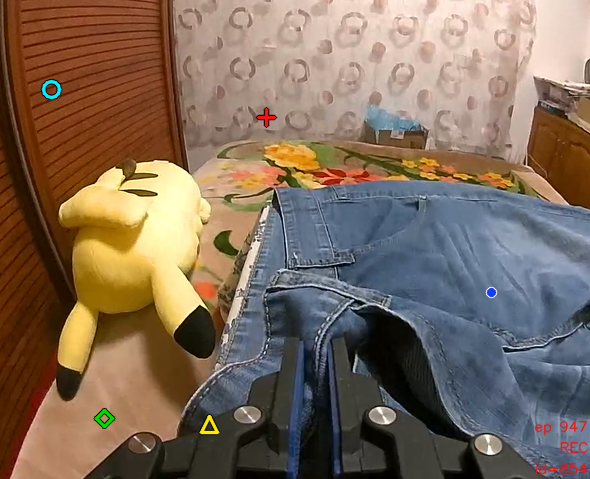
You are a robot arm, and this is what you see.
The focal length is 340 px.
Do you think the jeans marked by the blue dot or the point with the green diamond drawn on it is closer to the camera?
the jeans marked by the blue dot
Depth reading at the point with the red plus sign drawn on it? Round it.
80 inches
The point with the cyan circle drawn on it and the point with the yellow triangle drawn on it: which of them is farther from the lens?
the point with the cyan circle drawn on it
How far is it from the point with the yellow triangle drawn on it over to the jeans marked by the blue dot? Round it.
10 inches
